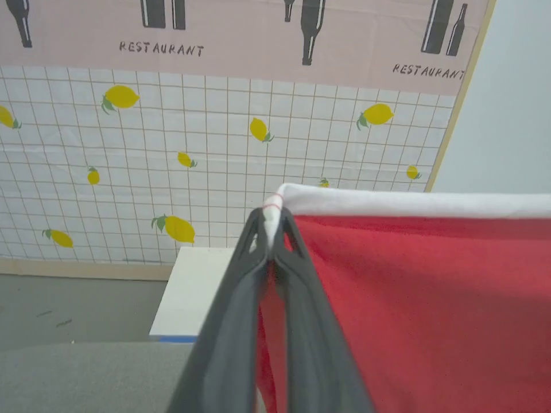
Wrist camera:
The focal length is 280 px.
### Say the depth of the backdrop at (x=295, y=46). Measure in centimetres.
57

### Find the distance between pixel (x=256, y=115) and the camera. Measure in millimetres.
634

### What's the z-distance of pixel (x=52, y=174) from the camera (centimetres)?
65

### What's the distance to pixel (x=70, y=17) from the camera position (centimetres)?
50

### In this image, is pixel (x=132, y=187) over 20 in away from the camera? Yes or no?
Yes

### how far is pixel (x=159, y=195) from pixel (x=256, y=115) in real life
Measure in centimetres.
32

